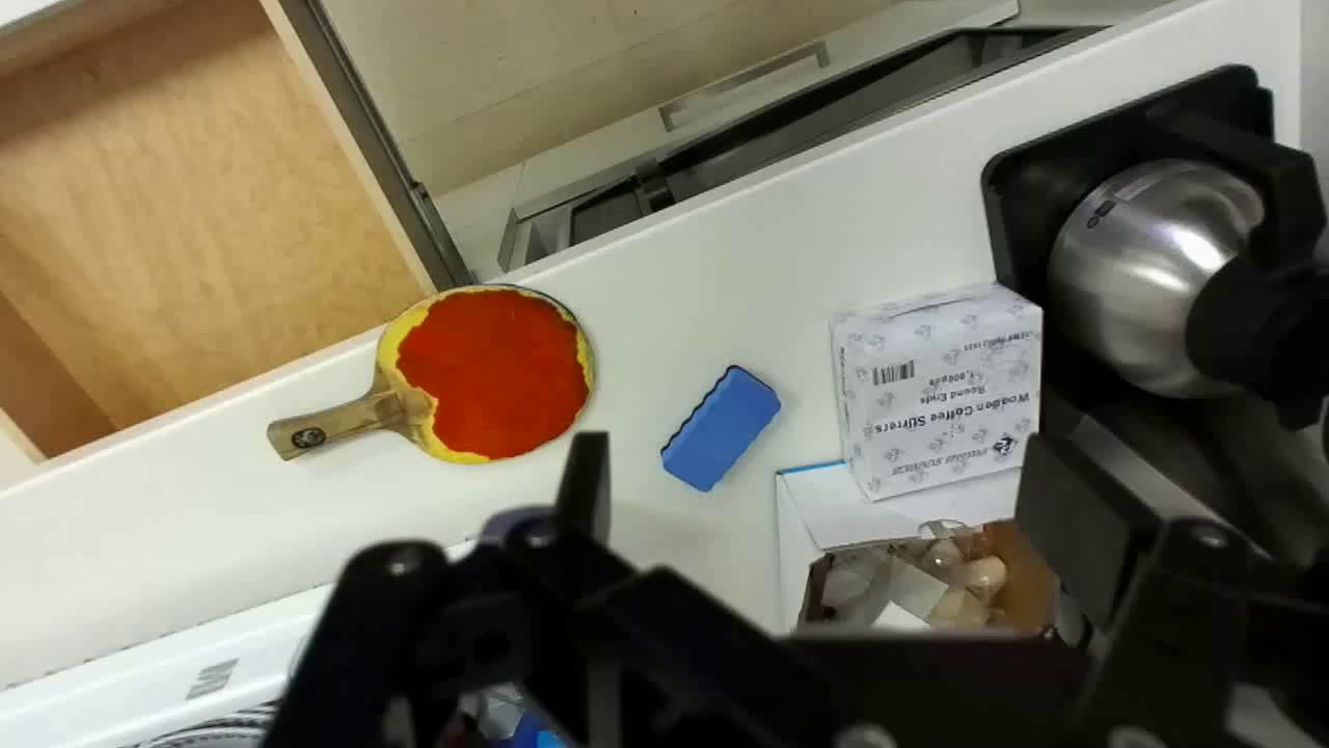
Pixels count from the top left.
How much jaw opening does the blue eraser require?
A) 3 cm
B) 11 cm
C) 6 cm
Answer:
C
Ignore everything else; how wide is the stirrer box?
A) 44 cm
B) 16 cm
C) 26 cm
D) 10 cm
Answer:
B
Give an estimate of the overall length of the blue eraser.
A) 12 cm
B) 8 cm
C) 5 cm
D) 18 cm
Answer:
A
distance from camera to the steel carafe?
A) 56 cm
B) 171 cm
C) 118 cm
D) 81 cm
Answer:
A
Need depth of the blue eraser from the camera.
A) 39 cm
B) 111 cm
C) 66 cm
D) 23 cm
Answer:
C
